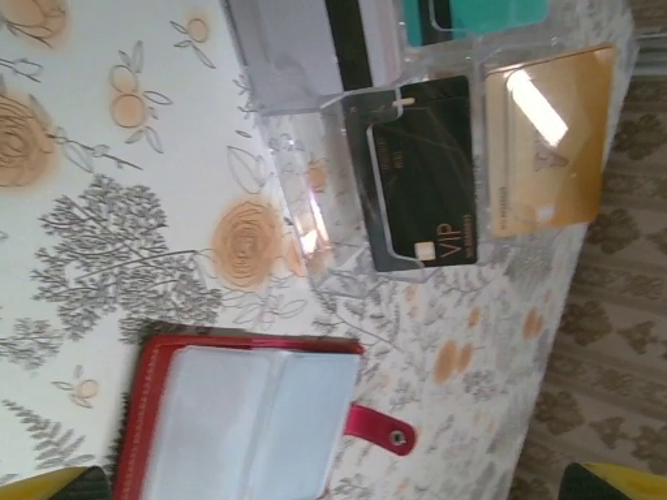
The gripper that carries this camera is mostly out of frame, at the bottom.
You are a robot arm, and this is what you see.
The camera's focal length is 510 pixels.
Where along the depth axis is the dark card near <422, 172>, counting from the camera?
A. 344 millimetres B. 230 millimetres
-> B
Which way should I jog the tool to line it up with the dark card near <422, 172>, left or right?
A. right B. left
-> A
